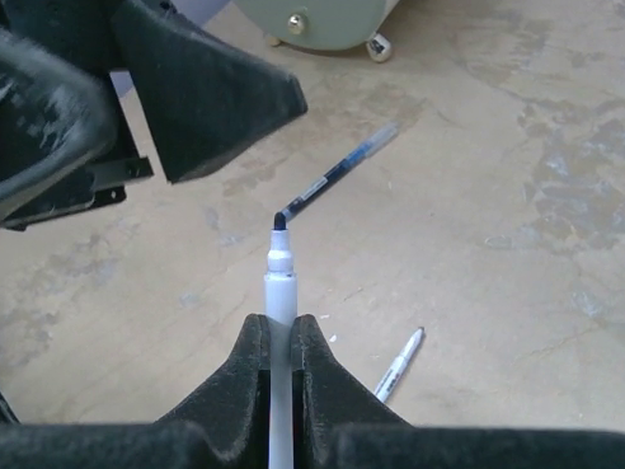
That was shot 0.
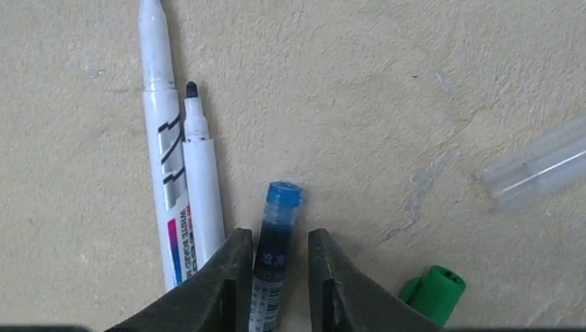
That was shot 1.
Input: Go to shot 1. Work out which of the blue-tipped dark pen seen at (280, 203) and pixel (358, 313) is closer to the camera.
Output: pixel (358, 313)
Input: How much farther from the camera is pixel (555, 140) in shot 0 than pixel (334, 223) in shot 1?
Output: 0.333 m
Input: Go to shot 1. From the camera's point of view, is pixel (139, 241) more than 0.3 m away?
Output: no
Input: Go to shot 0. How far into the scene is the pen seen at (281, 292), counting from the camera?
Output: about 0.134 m
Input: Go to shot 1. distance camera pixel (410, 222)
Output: about 0.146 m
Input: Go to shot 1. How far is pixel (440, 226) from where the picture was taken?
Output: about 0.145 m
